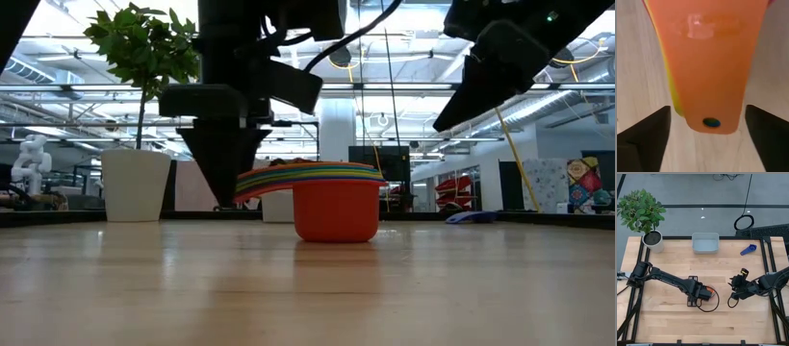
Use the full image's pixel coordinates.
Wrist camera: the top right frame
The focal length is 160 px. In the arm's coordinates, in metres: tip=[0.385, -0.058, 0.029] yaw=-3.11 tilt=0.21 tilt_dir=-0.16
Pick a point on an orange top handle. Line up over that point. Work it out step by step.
Orange top handle: at (708, 71)
Spot straight below the gripper: (709, 114)
Offset right in the image ≈ 0.003 m
Offset up in the image ≈ 0.038 m
Image right, in the arm's axes = (cos(yaw), sin(yaw)) = (cos(-3.11), sin(-3.11)) = (-1.000, -0.032)
Image up, in the arm's axes = (-sin(yaw), cos(yaw)) = (0.032, -1.000)
Move = offset right · image right + offset up · image up = 0.003 · (-1.000, -0.032) + 0.038 · (0.032, -1.000) = (-0.002, -0.038) m
New position = tip + move = (0.385, -0.058) + (-0.002, -0.038) = (0.383, -0.096) m
Length of the move = √((-0.002)² + (-0.038)²) = 0.038 m
Lined up already (within 0.02 m)? 0.038 ≥ 0.02, so no
